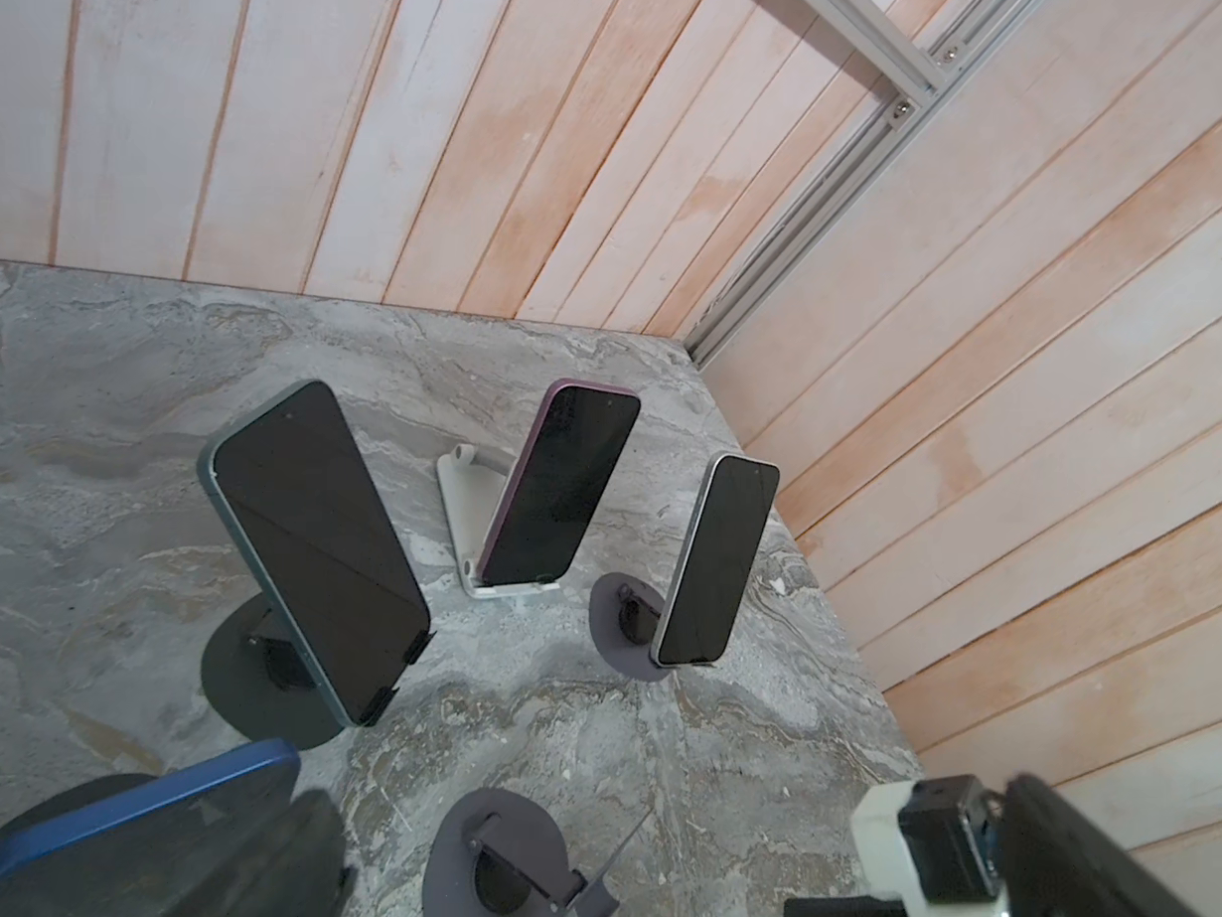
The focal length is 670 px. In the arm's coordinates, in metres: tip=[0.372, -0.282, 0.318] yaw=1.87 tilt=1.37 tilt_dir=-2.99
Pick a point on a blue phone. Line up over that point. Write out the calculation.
Blue phone: at (149, 844)
Spot straight below the gripper: below the picture
Gap right in the picture ≈ -0.059 m
Gap up in the picture ≈ 0.032 m
Picture right, in the arm's axes = (cos(yaw), sin(yaw)) = (cos(1.87), sin(1.87)) = (-0.295, 0.956)
Picture up, in the arm's axes = (-sin(yaw), cos(yaw)) = (-0.956, -0.295)
Move = gap right × picture right + gap up × picture up = -0.059 × (-0.295, 0.956) + 0.032 × (-0.956, -0.295) = (-0.013, -0.066) m
Goal = tip + move = (0.372, -0.282) + (-0.013, -0.066) = (0.359, -0.348) m
Distance to move = √((-0.013)² + (-0.066)²) = 0.067 m
Lined up already (within 0.02 m)? 0.067 ≥ 0.02, so no
